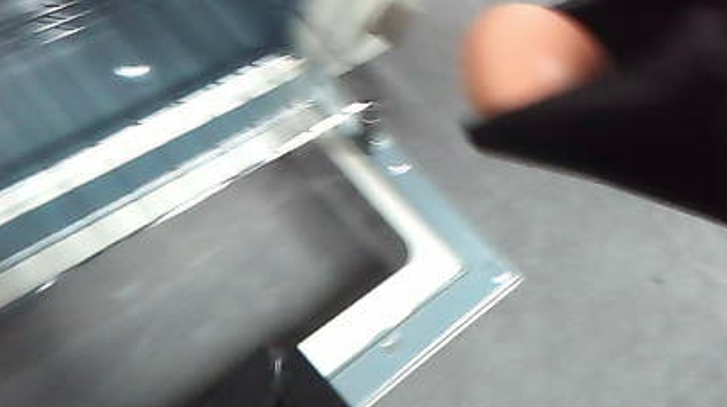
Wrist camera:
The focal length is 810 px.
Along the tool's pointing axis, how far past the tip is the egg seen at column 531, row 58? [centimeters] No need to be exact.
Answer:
Roughly 13 cm
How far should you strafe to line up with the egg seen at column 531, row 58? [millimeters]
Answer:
Right: 74 mm
